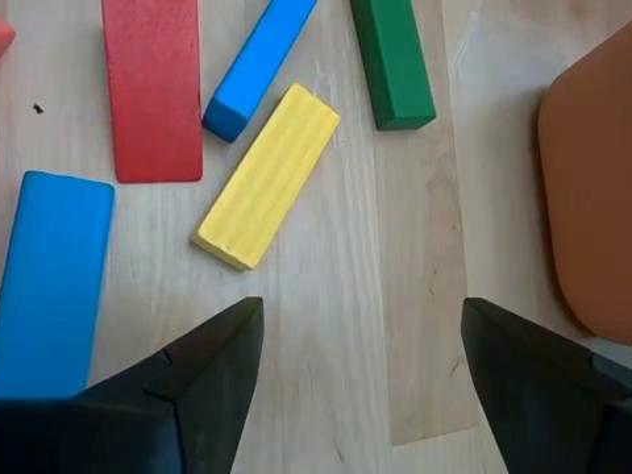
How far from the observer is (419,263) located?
192mm

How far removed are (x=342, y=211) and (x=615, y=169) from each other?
0.121 meters

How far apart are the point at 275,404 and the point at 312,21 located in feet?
0.529

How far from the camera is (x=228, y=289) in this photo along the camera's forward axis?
0.157 metres

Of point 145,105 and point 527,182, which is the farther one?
point 527,182

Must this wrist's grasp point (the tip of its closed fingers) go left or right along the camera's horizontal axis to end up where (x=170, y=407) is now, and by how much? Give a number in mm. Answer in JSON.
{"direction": "left", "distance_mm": 32}

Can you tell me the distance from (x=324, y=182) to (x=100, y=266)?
90 millimetres

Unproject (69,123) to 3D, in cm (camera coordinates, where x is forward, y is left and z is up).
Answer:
(14.4, 8.3, 3.8)

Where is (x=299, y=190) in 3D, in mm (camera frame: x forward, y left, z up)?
(174, 7, 19)

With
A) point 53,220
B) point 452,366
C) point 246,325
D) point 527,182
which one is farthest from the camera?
point 527,182

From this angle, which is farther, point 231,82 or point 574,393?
point 231,82

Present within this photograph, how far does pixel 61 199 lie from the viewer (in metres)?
0.126

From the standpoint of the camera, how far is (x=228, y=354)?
79 mm

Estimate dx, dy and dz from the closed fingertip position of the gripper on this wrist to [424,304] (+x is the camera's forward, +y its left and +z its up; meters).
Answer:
(0.080, -0.036, -0.012)

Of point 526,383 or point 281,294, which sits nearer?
point 526,383

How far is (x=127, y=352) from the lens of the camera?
14.1 centimetres

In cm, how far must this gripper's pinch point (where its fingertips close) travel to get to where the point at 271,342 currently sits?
6.3

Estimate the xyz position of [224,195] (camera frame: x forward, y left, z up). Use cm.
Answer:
(14.7, 3.1, 1.4)

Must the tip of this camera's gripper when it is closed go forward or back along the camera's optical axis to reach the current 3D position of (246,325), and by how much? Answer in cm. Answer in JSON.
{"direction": "back", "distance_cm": 2.1}

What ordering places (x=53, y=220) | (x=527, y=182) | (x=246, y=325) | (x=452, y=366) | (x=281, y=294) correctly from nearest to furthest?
(x=246, y=325) → (x=53, y=220) → (x=281, y=294) → (x=452, y=366) → (x=527, y=182)

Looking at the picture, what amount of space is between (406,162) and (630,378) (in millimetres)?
145

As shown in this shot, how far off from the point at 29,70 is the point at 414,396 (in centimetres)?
18.8

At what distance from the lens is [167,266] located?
0.492 feet

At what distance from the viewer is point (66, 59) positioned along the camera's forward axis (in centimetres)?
14.7

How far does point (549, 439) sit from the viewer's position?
7.0 cm

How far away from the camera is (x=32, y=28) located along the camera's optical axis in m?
0.144

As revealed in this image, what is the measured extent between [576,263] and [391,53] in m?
0.133
